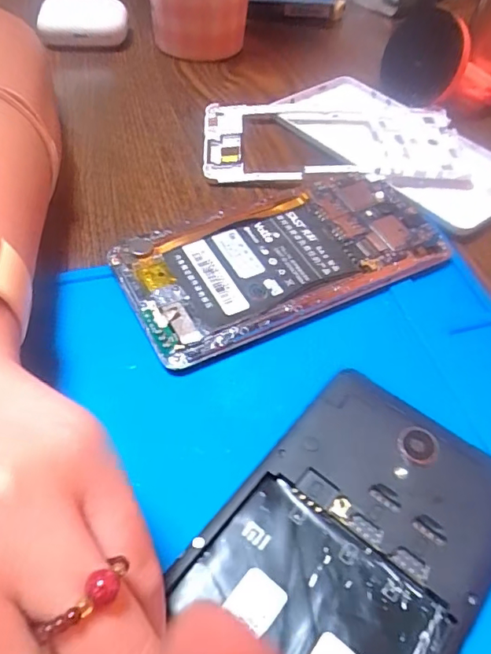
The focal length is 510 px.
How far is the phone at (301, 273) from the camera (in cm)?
22.6
